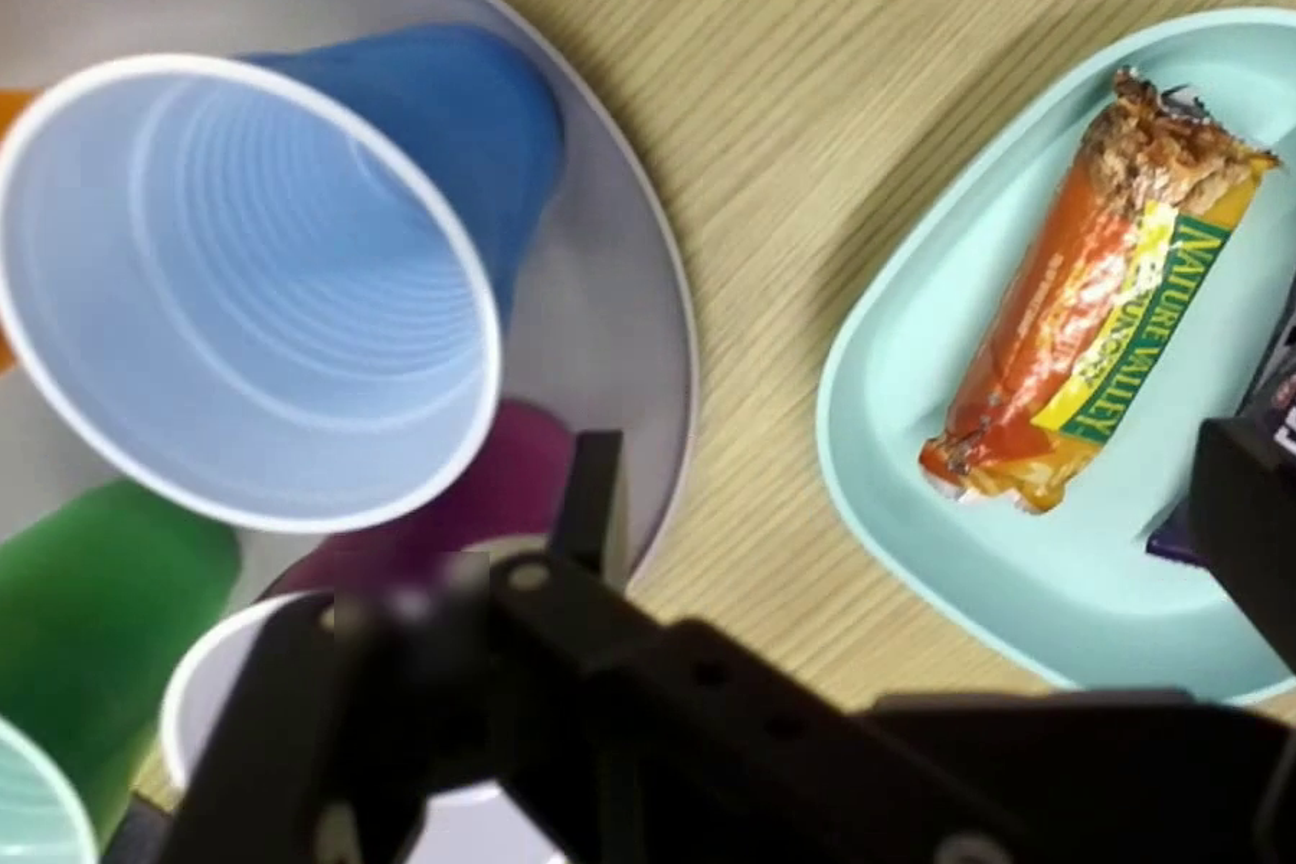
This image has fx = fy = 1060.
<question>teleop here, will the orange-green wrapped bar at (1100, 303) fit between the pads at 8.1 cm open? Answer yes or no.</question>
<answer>yes</answer>
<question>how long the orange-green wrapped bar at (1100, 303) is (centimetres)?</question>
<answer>It comes to about 11.7 cm.</answer>
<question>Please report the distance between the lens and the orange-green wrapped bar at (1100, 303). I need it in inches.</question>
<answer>I'd say 10.9 in.</answer>
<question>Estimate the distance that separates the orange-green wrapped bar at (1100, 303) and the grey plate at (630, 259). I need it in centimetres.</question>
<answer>Estimated: 12.9 cm.</answer>
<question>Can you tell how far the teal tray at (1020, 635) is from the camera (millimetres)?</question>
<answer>337 mm, roughly.</answer>
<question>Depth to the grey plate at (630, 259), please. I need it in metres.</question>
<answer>0.304 m or so.</answer>
